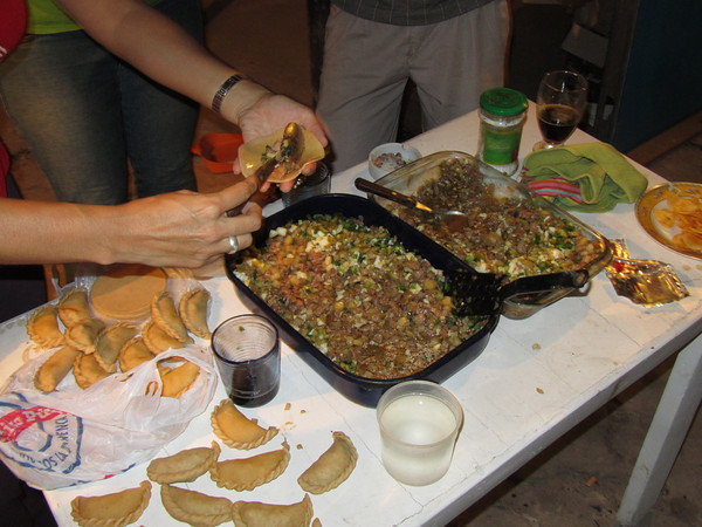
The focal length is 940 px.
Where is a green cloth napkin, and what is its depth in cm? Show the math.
Position in the image: (584, 176)
Edges: (522, 170), (647, 184)
Apparent size = √((647 - 522)² + (184 - 170)²) = 126 px
Physical size ≈ 19.3 cm
Depth = focal length · physical size / apparent size = 940 · 19.3 / 126 = 144.0 cm
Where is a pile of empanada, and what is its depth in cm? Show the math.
Position in the image: (118, 335)
Edges: (34, 342), (205, 321)
Apparent size = √((205 - 34)² + (342 - 321)²) = 172 px
Physical size ≈ 22.8 cm
Depth = focal length · physical size / apparent size = 940 · 22.8 / 172 = 124.6 cm
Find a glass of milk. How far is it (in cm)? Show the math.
Position in the image: (418, 431)
Edges: (415, 485), (420, 381)
Apparent size = √((420 - 415)² + (485 - 381)²) = 104 px
Physical size ≈ 12.3 cm
Depth = focal length · physical size / apparent size = 940 · 12.3 / 104 = 111.2 cm
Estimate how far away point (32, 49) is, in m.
1.496
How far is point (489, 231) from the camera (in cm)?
136.1
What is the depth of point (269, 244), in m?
1.349
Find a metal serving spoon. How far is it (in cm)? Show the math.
Position in the image: (412, 203)
Edges: (355, 182), (469, 225)
Apparent size = √((469 - 355)² + (225 - 182)²) = 122 px
Physical size ≈ 17.9 cm
Depth = focal length · physical size / apparent size = 940 · 17.9 / 122 = 137.9 cm
